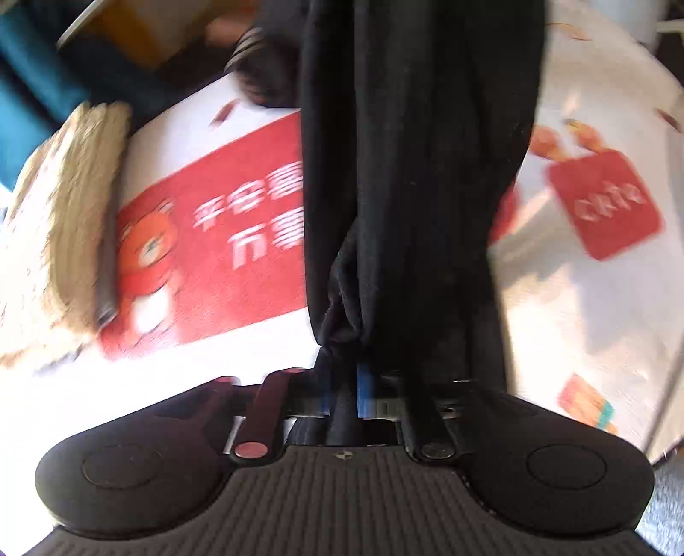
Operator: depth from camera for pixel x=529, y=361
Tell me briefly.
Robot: Roughly 154 millimeters.
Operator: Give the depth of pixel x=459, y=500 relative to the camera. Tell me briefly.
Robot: That's 47 millimeters.
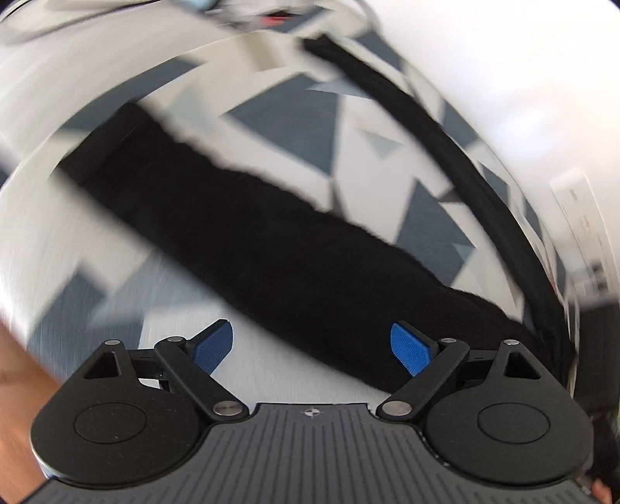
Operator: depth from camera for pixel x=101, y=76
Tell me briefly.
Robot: Roughly 159 millimeters.
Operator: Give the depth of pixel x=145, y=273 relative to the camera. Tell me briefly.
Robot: That's 162 millimeters.
